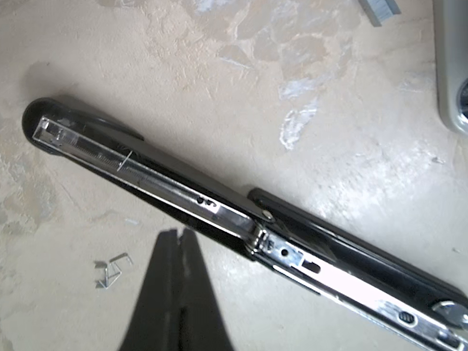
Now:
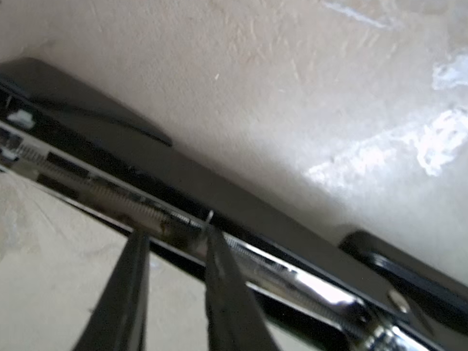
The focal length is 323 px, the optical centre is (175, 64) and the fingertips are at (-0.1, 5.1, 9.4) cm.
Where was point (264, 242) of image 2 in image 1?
[197, 185]
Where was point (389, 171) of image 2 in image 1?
[266, 148]
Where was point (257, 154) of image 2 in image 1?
[193, 143]
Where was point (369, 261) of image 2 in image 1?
[258, 201]
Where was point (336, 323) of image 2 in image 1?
[238, 234]
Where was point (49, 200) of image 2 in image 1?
[71, 181]
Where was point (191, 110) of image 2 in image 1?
[154, 118]
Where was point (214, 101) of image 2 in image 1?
[167, 113]
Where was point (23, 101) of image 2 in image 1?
[66, 113]
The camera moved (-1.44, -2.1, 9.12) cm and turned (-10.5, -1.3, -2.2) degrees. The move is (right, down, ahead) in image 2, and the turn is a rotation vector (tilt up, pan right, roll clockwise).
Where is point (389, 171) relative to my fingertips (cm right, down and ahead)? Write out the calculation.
Same point in image 1: (266, 148)
Lens distortion: small
With the camera's turn undone = (266, 148) rotated by (10.5, 1.3, 2.2) degrees = (269, 91)
Disparity in x = 269 - 389 = -120 px
Pixels from centre = 269 - 175 = 94 px
Depth = (focal length * move right - pixels from centre * move ahead) / disparity = (323 * (-1.44) - 94 * 9.12) / (-120) = (-465.12 - 857.28) / (-120) = -1322.4 / (-120) = 11.0 cm
Right of the camera: about 7.4 cm
Down from the camera: about 3.4 cm
From the fingertips = (right, down, depth) - fingertips = (7.4, 3.4, 11.0) - (-0.1, 5.1, 9.4) = (7.5, -1.7, 1.6) cm
Between the fingers? no
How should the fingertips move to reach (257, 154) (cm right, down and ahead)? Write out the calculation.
Same point in image 1: (193, 143)
Lens distortion: small
With the camera's turn undone = (193, 143) rotated by (10.5, 1.3, 2.2) degrees = (198, 83)
Disparity in y = 83 - 154 = -71 px
Pixels from centre = 83 - 64 = 19 px
Depth = (focal length * move down - pixels from centre * move ahead) / disparity = (323 * (-2.1) - 19 * 9.12) / (-71) = (-678.3 - 173.28) / (-71) = -851.58 / (-71) = 12.0 cm
Right of the camera: about 3.1 cm
Down from the camera: about 3.1 cm
From the fingertips = (right, down, depth) - fingertips = (3.1, 3.1, 12.0) - (-0.1, 5.1, 9.4) = (3.2, -2.0, 2.6) cm
Between the fingers? no
